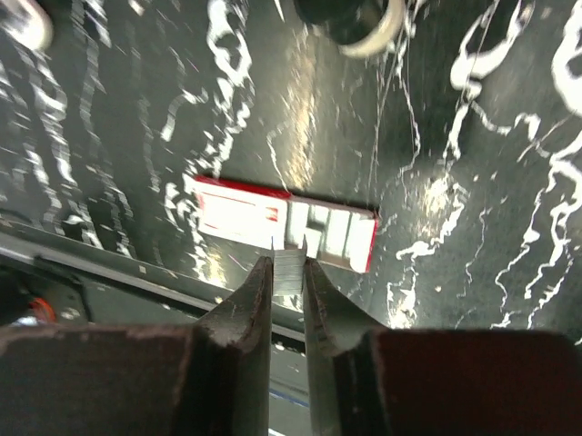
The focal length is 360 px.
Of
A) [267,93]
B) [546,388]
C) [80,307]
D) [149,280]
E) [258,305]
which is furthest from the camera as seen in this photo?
[80,307]

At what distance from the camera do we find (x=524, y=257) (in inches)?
7.59

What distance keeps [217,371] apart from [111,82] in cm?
25.1

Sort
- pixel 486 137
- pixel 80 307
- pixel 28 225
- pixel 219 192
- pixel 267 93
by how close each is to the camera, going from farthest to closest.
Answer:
pixel 80 307, pixel 28 225, pixel 219 192, pixel 267 93, pixel 486 137

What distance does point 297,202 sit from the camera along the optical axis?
220mm

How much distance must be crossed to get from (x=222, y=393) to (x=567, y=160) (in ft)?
0.614

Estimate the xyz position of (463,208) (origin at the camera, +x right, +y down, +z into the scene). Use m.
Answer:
(0.092, -0.007, 0.193)

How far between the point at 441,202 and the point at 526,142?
0.161ft

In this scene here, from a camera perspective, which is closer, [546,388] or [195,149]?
[546,388]

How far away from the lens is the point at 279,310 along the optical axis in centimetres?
28.9

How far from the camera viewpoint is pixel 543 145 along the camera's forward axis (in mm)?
166

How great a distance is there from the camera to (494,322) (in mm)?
217

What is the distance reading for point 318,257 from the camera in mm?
236

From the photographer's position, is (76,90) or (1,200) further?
(1,200)

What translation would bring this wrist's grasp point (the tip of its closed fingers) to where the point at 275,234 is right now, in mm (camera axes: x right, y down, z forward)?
(-10, -11, 84)

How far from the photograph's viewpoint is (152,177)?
0.869ft

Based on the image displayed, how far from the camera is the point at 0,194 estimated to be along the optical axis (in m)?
0.347

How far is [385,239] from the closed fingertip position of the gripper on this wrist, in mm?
90

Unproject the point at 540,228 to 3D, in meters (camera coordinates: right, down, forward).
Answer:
(0.128, 0.003, 0.183)

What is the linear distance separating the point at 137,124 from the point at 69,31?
72 millimetres

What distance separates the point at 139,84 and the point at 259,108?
0.087 m

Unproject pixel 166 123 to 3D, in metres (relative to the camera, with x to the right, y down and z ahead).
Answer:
(-0.086, -0.066, 0.238)

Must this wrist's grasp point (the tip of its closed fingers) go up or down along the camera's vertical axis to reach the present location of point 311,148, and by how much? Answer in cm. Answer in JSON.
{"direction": "up", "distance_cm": 6.2}

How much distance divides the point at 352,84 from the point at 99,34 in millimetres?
168

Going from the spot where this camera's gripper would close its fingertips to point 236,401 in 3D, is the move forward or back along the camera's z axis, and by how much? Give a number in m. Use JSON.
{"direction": "back", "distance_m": 0.091}

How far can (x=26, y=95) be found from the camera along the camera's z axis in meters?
0.273

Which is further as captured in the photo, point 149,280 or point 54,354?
point 149,280
